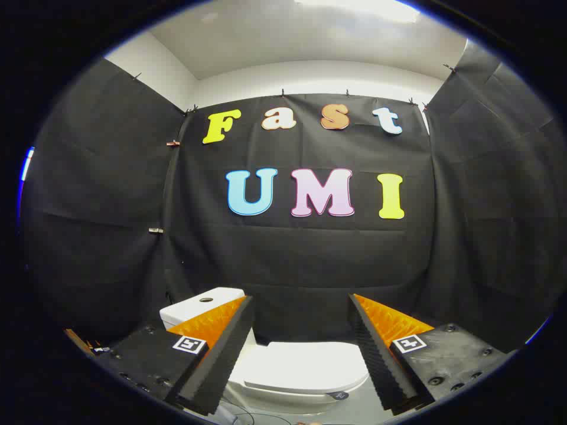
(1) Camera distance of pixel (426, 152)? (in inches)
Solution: Its depth is about 39.0 inches.
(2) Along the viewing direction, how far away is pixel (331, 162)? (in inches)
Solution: Close to 42.9 inches.
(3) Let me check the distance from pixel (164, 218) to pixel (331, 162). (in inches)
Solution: About 46.2 inches.
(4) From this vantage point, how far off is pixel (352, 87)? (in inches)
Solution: Close to 50.5 inches.
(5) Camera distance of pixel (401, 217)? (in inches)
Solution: The camera is 37.0 inches from pixel (401, 217).
